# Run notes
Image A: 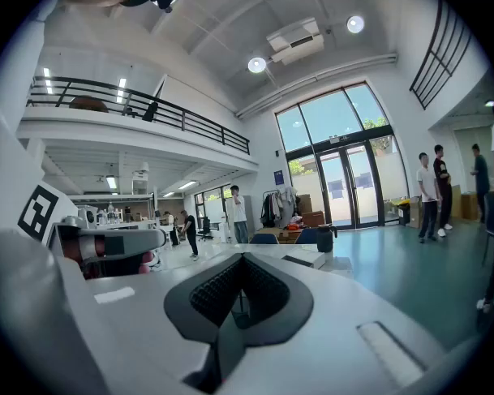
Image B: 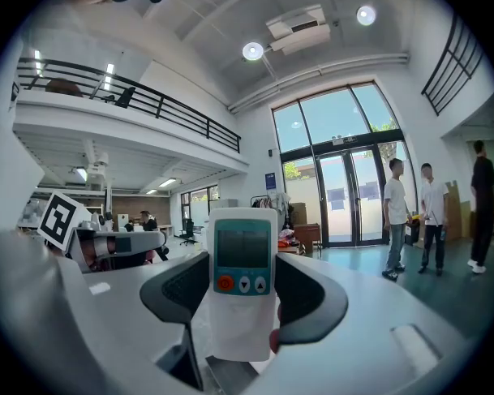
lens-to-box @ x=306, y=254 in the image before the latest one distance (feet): 2.4
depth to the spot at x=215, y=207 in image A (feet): 18.8
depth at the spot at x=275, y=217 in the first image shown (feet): 10.9
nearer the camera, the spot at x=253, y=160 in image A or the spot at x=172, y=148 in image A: spot at x=172, y=148 in image A
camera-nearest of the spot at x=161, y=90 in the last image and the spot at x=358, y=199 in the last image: spot at x=161, y=90 in the last image
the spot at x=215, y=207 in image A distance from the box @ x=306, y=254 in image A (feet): 17.6
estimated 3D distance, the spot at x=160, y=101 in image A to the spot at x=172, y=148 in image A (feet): 4.2
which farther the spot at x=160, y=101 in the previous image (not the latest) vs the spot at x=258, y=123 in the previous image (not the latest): spot at x=258, y=123 in the previous image (not the latest)
